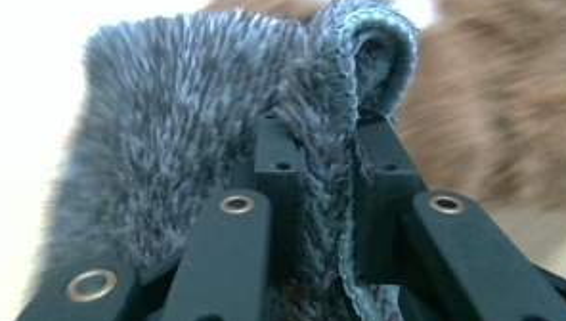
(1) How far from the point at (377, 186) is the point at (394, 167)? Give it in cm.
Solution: Approximately 0.6 cm.
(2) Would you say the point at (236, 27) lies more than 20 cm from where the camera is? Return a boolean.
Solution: False
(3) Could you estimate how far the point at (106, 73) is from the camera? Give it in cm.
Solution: The point at (106, 73) sits about 12.5 cm away.
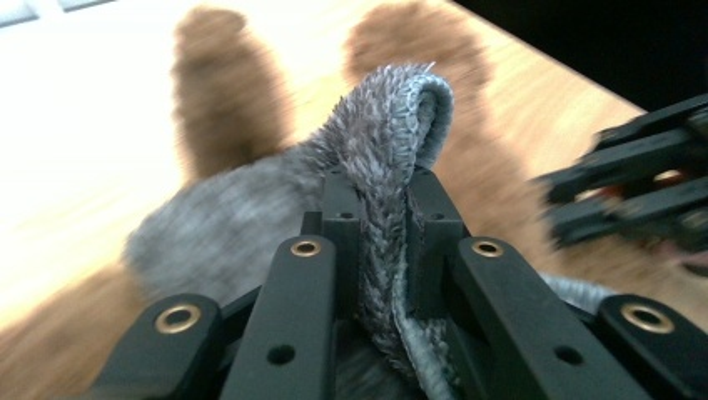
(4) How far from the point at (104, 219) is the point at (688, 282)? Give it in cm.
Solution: Approximately 40.1 cm.
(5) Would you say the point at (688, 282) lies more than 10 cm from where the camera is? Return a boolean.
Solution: True
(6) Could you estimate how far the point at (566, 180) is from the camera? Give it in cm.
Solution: The point at (566, 180) sits about 20.6 cm away.
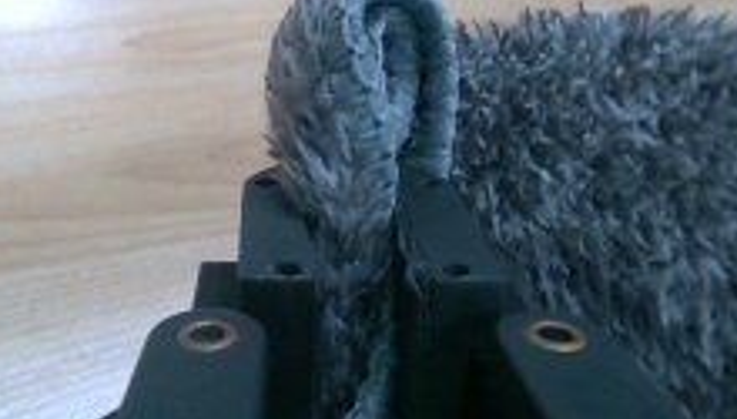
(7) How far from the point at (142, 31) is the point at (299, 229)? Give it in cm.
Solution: Approximately 19.5 cm.
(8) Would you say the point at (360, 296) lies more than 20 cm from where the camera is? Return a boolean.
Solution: False
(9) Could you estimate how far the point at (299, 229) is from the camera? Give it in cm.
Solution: The point at (299, 229) sits about 9.7 cm away.
